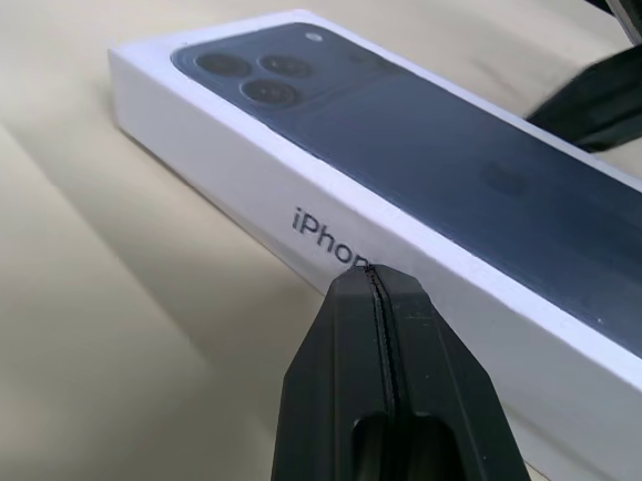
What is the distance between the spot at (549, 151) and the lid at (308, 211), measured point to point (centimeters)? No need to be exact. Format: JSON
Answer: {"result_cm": 9}
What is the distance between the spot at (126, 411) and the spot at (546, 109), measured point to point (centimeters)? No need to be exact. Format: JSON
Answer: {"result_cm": 17}
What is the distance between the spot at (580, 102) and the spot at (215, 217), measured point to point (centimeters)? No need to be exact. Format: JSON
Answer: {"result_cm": 14}
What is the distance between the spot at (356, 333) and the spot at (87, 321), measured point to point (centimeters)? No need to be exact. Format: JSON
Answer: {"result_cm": 7}
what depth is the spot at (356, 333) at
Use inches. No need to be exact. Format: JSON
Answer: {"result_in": 3}
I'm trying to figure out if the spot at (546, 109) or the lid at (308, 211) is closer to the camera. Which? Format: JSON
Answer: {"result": "lid at (308, 211)"}
